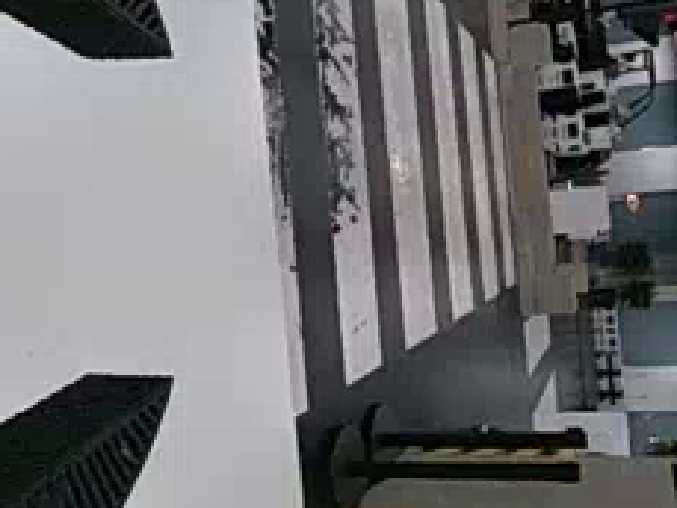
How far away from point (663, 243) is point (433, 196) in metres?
10.20

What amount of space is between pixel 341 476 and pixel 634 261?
460.64 inches

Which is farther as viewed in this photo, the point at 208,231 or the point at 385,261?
the point at 385,261

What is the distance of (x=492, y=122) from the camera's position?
5869mm

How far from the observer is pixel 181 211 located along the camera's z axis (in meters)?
0.59

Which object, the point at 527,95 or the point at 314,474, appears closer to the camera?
the point at 314,474

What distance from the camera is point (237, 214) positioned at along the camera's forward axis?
66.9cm

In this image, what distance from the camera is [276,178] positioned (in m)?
2.24

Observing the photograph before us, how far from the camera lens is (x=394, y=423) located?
3.05 metres

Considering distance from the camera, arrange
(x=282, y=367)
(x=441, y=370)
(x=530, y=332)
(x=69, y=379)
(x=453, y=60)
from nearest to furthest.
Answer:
(x=69, y=379), (x=282, y=367), (x=441, y=370), (x=453, y=60), (x=530, y=332)

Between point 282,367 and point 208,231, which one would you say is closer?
point 208,231

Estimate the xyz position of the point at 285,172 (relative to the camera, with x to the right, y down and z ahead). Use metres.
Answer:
(-0.183, -0.290, 2.287)

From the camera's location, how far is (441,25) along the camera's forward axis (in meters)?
4.45

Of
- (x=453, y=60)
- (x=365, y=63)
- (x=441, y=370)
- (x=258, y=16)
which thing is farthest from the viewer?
(x=453, y=60)

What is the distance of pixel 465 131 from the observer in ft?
15.81

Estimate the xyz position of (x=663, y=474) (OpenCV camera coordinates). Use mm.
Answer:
(1327, 900, 2556)

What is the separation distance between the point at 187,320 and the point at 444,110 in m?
3.97

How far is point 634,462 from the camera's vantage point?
2705mm

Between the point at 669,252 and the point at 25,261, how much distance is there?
13.59 m

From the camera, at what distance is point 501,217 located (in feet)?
19.34

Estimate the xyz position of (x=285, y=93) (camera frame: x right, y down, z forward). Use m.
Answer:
(-0.189, -0.587, 2.325)

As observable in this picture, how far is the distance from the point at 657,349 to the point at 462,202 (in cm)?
993.5

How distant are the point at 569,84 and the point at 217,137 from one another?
350.62 inches
